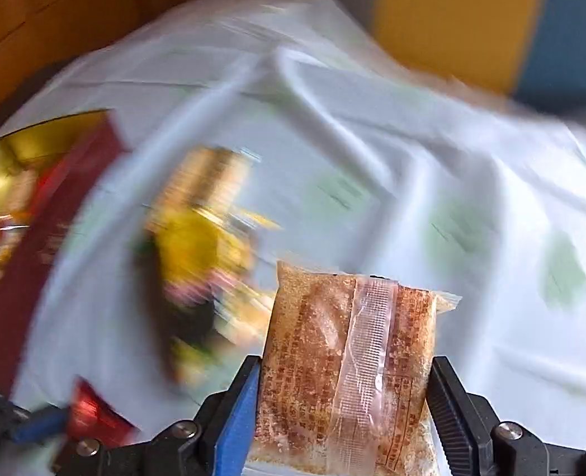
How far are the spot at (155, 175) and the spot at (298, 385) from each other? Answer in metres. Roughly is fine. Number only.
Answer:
0.24
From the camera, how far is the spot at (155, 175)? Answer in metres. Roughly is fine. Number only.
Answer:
0.28
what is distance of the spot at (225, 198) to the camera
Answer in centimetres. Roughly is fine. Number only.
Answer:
25
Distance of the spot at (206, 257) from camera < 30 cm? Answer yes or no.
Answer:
Yes
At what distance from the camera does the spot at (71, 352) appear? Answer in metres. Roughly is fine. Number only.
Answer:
0.20
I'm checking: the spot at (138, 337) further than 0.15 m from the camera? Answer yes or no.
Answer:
Yes
